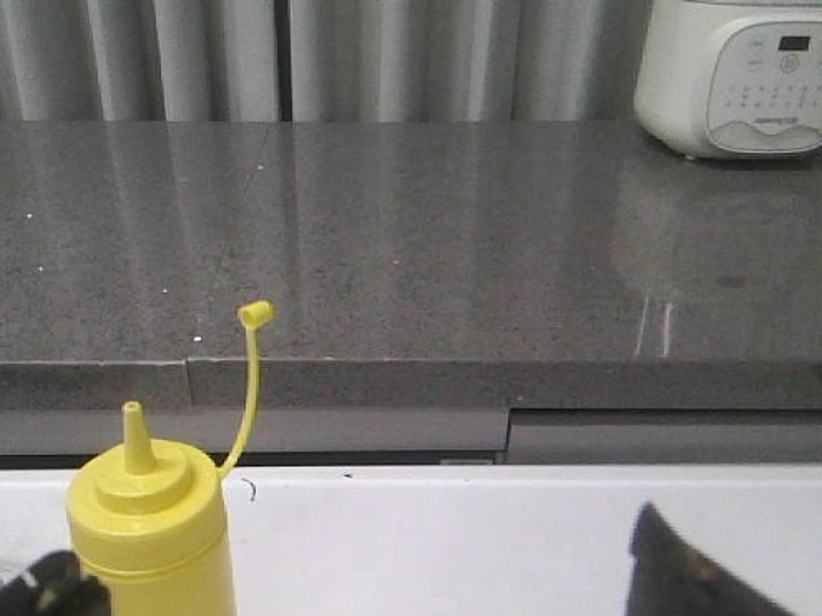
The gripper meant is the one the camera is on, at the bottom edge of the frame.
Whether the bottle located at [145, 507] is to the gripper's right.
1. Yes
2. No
2
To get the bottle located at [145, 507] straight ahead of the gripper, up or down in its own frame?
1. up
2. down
2
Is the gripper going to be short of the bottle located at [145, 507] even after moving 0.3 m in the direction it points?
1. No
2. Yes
1
